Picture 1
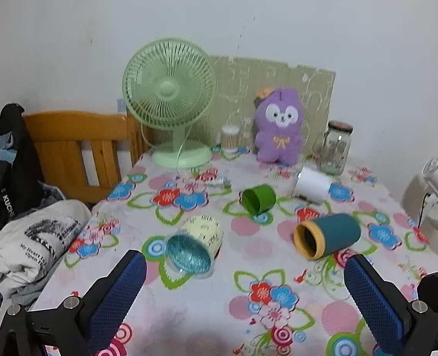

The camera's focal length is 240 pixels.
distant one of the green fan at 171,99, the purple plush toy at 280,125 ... The purple plush toy.
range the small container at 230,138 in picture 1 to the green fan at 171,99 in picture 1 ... 255 mm.
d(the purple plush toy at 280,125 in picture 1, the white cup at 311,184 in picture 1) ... 222 mm.
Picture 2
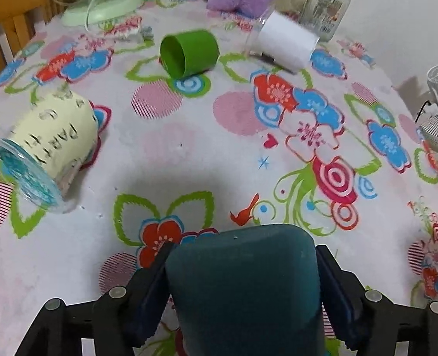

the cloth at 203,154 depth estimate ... 200 mm.
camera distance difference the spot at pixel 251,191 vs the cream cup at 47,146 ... 67 mm.
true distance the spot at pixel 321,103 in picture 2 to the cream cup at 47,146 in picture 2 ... 283 mm.
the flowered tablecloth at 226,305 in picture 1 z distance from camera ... 278 mm.
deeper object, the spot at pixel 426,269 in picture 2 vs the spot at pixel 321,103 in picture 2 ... The spot at pixel 321,103 in picture 2.
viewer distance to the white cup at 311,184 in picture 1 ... 466 mm.
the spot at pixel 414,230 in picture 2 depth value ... 189 mm.
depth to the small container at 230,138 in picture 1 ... 703 mm.
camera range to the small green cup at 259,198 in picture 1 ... 428 mm.
